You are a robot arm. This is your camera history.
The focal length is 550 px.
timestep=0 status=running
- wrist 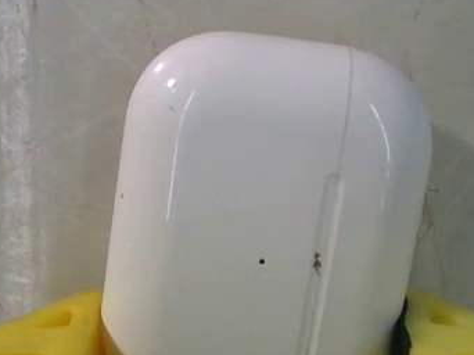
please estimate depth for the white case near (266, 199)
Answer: 72mm
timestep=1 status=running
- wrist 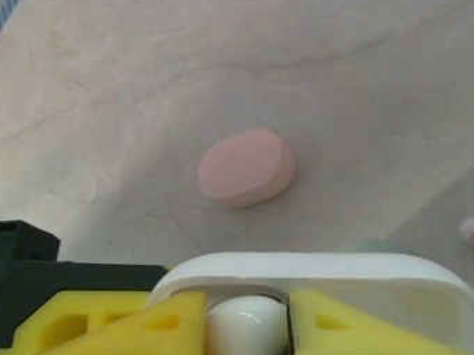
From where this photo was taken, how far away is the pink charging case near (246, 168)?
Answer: 325mm
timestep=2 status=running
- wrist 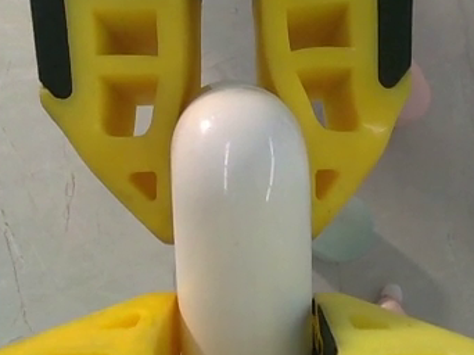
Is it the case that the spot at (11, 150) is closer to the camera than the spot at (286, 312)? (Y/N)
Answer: N
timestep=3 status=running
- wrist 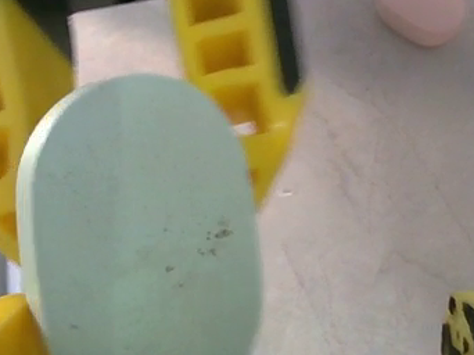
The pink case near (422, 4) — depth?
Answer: 340mm
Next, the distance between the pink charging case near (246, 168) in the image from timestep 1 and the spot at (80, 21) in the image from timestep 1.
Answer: 298mm
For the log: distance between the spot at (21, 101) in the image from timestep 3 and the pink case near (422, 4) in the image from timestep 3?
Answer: 299mm
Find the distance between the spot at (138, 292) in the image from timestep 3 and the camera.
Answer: 84mm
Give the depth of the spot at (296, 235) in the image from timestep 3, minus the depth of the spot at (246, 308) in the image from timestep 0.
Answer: 258mm
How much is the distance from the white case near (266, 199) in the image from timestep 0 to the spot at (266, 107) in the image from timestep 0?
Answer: 12mm
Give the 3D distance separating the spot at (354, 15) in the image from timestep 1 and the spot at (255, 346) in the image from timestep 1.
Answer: 311mm
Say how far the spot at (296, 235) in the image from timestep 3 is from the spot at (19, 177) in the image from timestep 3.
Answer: 261mm
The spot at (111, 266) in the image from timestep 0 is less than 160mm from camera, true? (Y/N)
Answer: Y
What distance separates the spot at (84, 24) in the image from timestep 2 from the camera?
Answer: 90mm
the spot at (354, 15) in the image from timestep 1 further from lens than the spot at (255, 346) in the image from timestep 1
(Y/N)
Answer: Y
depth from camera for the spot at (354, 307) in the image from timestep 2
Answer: 86mm
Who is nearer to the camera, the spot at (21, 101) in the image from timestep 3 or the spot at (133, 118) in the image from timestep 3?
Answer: the spot at (133, 118) in the image from timestep 3
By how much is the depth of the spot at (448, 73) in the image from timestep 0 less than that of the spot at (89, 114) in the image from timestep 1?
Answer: 373mm
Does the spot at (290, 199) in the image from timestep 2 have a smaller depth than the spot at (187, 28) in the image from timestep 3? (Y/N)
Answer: Y
